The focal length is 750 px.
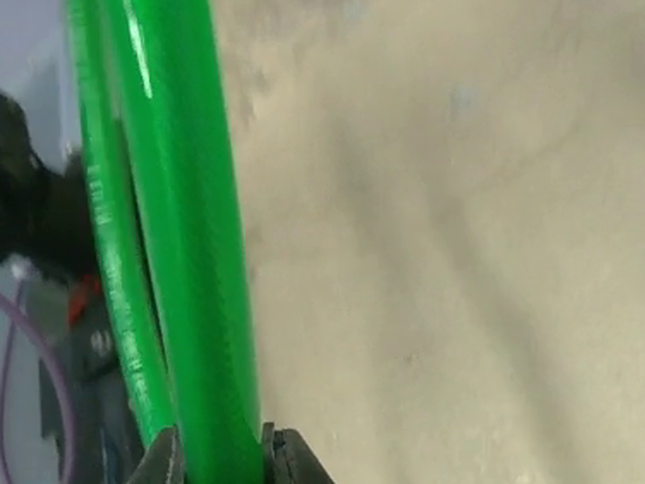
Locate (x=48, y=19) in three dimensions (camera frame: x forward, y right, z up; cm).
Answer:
(70.0, -26.2, 21.3)

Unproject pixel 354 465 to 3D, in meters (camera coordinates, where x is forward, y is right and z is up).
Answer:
(0.324, 0.013, -0.098)

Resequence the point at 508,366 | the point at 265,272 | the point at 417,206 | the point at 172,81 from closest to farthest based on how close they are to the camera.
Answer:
the point at 172,81 → the point at 508,366 → the point at 417,206 → the point at 265,272

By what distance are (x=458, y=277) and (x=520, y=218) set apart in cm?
3.5

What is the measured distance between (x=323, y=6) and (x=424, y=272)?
0.640 feet

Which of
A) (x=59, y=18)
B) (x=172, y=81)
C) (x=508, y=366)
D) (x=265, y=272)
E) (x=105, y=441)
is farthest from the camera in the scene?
(x=59, y=18)

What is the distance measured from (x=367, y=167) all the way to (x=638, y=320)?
0.508 feet

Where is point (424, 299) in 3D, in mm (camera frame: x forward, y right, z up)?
(332, 44, -25)

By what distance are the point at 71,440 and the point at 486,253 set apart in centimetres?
28.3

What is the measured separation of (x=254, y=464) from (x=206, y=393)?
0.014 metres

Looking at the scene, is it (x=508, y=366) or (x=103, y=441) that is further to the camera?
(x=103, y=441)

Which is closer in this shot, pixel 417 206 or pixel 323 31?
pixel 417 206

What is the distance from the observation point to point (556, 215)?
0.306 metres

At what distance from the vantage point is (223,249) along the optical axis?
3.55 inches

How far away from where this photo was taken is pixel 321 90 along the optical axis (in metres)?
0.426

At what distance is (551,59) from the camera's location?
1.096 ft

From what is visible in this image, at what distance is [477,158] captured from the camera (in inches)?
13.39

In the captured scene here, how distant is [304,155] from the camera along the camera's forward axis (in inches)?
16.36

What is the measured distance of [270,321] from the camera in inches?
15.32

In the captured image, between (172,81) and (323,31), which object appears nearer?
(172,81)

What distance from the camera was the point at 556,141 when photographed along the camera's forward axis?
318mm

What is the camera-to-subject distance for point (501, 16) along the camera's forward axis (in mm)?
360

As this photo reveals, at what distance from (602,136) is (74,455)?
0.342m
